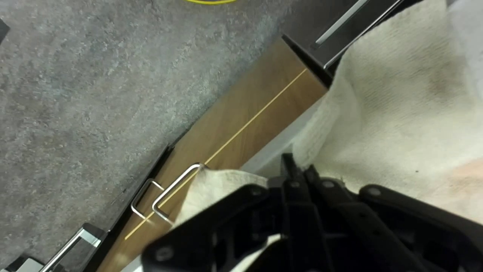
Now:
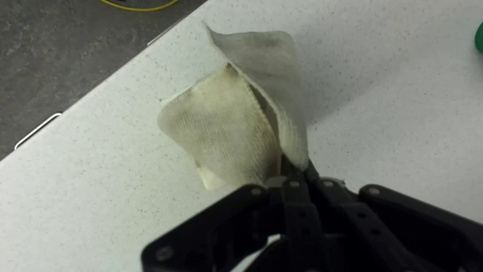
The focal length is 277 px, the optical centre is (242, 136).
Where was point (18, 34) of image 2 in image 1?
[115, 52]
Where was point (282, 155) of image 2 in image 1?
moved
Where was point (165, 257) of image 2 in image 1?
on the gripper
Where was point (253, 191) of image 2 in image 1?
on the gripper
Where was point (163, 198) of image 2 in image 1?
out of view
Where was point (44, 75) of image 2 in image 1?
[142, 89]
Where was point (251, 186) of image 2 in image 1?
on the gripper
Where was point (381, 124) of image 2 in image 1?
out of view
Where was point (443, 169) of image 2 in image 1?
out of view
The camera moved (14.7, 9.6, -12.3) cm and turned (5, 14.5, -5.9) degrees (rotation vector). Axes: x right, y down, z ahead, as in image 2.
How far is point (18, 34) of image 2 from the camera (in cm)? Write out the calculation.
In image 1: (115, 52)
Lens distortion: small
Corrected for the turn = (115, 52) rotated by (-5, -14.5, 5.9) degrees = (32, 48)
Disparity in x = 32 - 18 = 14 px
Pixels from centre = 32 - 242 = -210 px
Depth = (focal length * move right - pixels from centre * move ahead) / disparity = (277 * 14.7 - (-210) * (-12.3)) / 14 = (4071.9 - 2583) / 14 = 1488.9 / 14 = 106.4 cm
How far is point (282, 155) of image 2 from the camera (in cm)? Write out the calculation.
In image 1: it moved, so can't triangulate
Depth: about 16.5 cm
